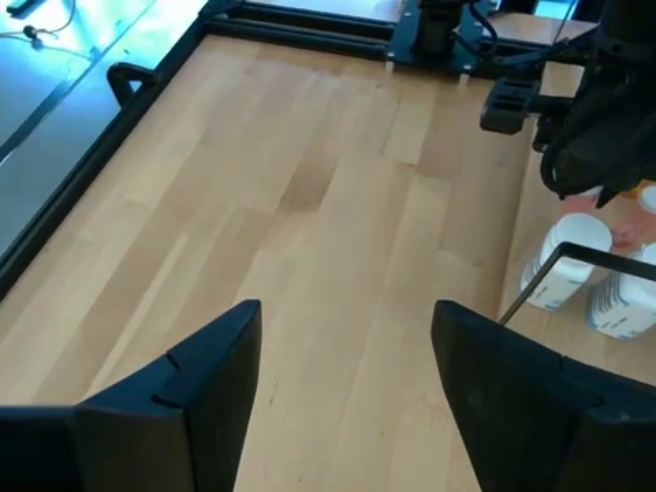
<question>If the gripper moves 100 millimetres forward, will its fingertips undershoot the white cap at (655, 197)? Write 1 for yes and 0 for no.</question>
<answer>1</answer>
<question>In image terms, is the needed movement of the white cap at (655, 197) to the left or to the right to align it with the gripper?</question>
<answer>left</answer>
